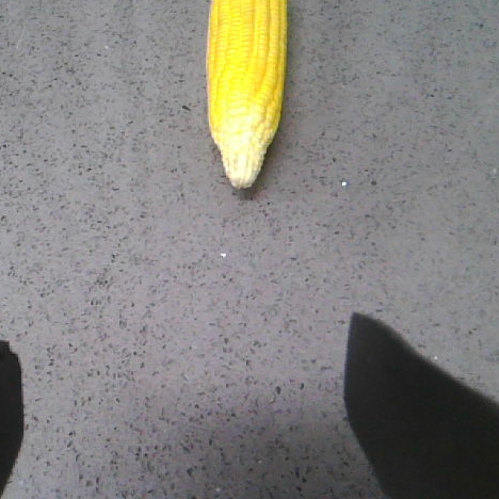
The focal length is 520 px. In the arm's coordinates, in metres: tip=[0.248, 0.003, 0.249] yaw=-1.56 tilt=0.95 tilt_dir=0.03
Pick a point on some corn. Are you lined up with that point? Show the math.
Corn: pixel (247, 21)
Where the gripper would land if it went straight down: (198, 478)
Error right in the picture: about 0.039 m
Error up in the picture: about 0.250 m
Picture right, in the arm's axes = (cos(yaw), sin(yaw)) = (cos(-1.56), sin(-1.56)) = (0.011, -1.000)
Picture up, in the arm's axes = (-sin(yaw), cos(yaw)) = (1.000, 0.011)
Move = error right * picture right + error up * picture up = 0.039 * (0.011, -1.000) + 0.250 * (1.000, 0.011) = (0.250, -0.036) m
New position = tip + move = (0.248, 0.003) + (0.250, -0.036) = (0.498, -0.033) m
Distance to move = sqrt(0.250^2 + (-0.036)^2) = 0.253 m
Lined up (within 0.02 m)? 0.253 >= 0.02, so no
